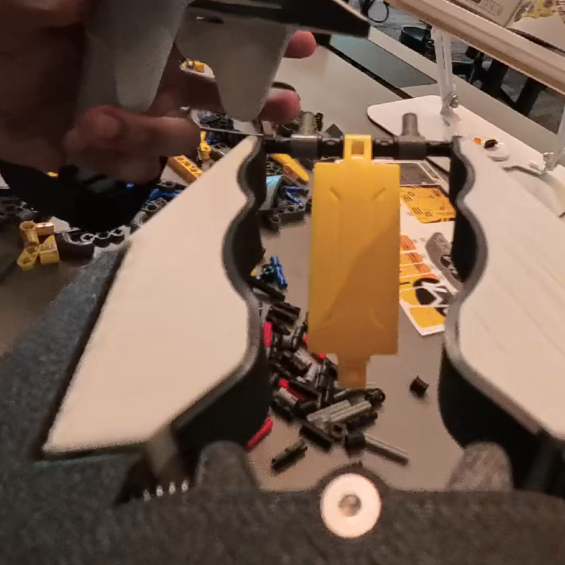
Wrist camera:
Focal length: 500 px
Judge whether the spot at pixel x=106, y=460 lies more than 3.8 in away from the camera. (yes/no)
no
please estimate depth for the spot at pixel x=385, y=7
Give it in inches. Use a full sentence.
The spot at pixel x=385, y=7 has a depth from the camera of 144.6 in.
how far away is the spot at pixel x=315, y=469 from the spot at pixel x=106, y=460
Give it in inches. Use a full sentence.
The direct distance between the spot at pixel x=106, y=460 and the spot at pixel x=315, y=469 works out to 7.1 in.
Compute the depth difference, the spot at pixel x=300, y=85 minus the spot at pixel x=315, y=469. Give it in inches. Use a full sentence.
The spot at pixel x=300, y=85 is farther from the camera than the spot at pixel x=315, y=469 by 11.4 in.
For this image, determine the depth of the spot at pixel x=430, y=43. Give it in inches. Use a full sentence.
In this image, the depth of the spot at pixel x=430, y=43 is roughly 119.3 in.
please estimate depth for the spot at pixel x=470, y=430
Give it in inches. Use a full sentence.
The spot at pixel x=470, y=430 is at a depth of 3.0 in.
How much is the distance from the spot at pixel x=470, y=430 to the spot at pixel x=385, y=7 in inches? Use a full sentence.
The straight-line distance between the spot at pixel x=470, y=430 and the spot at pixel x=385, y=7 is 171.0 in.
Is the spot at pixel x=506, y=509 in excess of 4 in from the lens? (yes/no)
no
